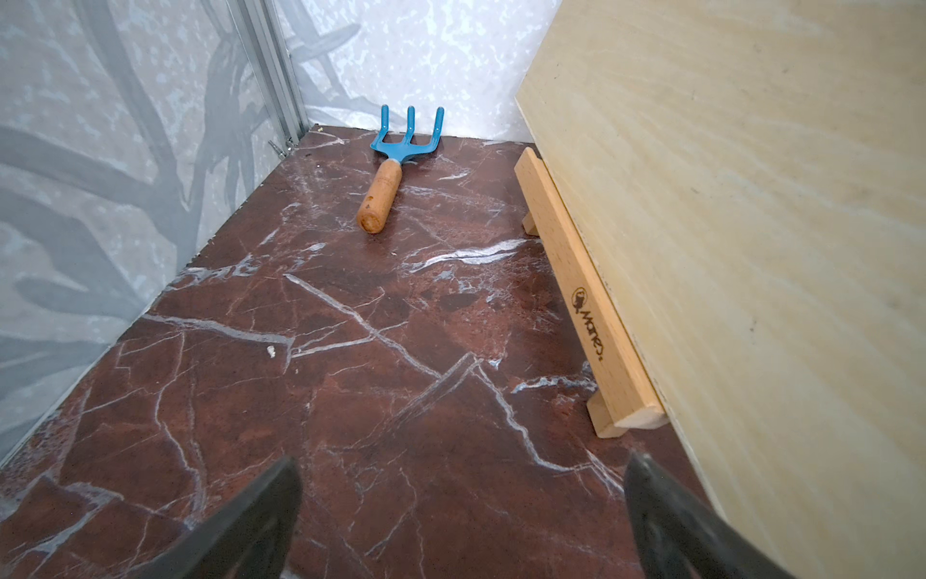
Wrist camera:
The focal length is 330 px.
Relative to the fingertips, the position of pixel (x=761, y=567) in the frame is lower.
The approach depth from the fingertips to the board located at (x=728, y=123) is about 0.08 metres.
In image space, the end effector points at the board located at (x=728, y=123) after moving up.
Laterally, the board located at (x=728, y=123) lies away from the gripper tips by 0.11 metres right.
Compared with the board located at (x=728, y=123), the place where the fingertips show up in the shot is lower.
